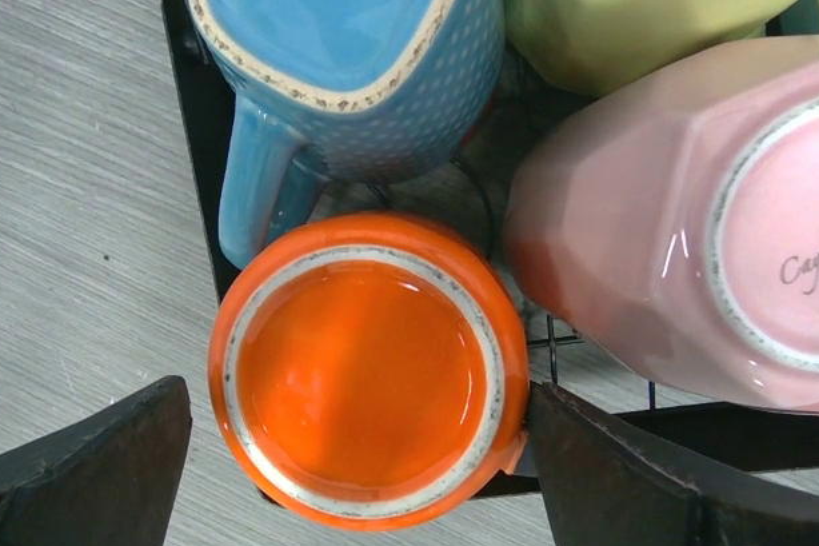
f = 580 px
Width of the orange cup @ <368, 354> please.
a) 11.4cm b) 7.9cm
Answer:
b) 7.9cm
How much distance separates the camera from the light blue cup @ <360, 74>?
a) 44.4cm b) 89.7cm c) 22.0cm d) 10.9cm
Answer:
d) 10.9cm
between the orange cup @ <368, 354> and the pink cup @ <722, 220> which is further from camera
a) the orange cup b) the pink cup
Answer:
a) the orange cup
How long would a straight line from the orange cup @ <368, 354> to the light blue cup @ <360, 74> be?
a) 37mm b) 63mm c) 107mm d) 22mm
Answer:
b) 63mm
